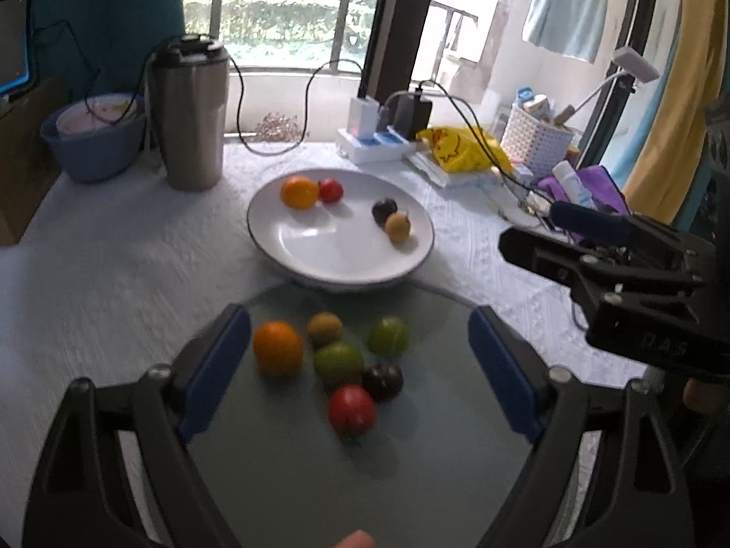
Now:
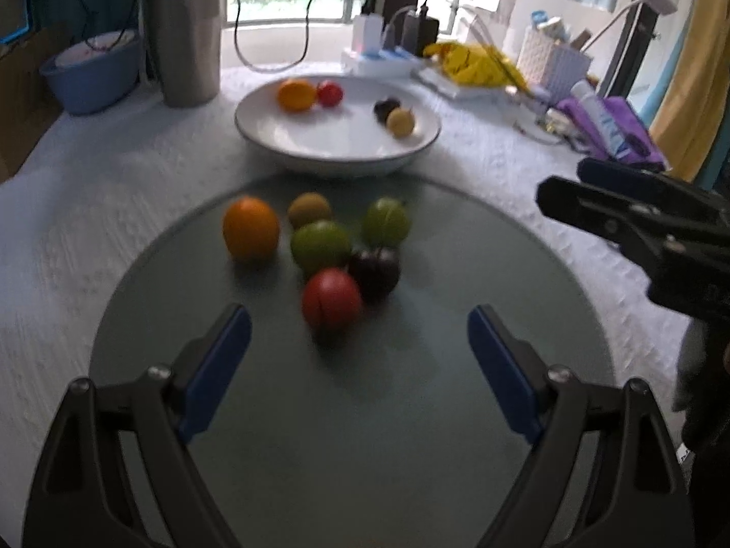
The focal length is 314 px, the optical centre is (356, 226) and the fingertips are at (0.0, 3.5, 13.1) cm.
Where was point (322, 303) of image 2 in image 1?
[346, 415]
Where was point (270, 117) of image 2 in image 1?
[278, 220]
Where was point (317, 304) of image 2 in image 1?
[341, 416]
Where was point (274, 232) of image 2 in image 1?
[299, 352]
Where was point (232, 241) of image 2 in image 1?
[262, 359]
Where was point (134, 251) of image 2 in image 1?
[166, 356]
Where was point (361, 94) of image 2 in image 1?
[360, 192]
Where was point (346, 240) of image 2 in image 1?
[359, 359]
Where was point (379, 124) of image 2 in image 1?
[378, 226]
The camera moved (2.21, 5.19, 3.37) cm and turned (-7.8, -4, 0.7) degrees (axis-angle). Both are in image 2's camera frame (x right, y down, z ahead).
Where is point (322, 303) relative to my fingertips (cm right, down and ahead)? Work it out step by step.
In image 1: (346, 415)
Lens distortion: too large to triangulate
Depth by eye ≈ 13.2 cm
Right of the camera = (x - centre x) × depth / focal length = (322 - 356) × 13.2 / 314 = -1.4 cm
Down from the camera = (y - centre y) × depth / focal length = (303 - 226) × 13.2 / 314 = 3.2 cm
From the fingertips = (right, down, depth) - fingertips = (-1.4, 3.2, 13.2) - (0.0, 3.5, 13.1) = (-1.4, -0.3, 0.1) cm
Is that point where the fingertips would close? yes
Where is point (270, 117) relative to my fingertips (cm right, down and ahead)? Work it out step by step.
In image 1: (278, 220)
Lens distortion: too large to triangulate
Depth by eye ≈ 27.3 cm
Right of the camera ≈ -8.1 cm
Down from the camera ≈ -10.2 cm
From the fingertips = (right, down, depth) - fingertips = (-8.1, -10.2, 27.3) - (0.0, 3.5, 13.1) = (-8.1, -13.7, 14.2) cm
Is that point where the fingertips would close? no
